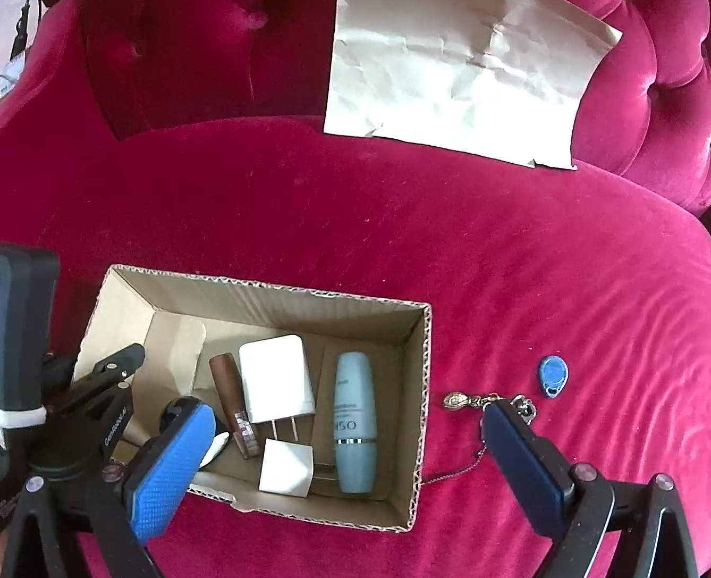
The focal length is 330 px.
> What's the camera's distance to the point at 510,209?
Approximately 28.5 centimeters.
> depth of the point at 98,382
13.8 centimeters or so.
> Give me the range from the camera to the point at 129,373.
Estimated at 17.9 centimeters.
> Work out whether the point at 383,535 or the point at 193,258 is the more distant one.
The point at 193,258 is the more distant one.
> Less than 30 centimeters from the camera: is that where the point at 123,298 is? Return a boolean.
true
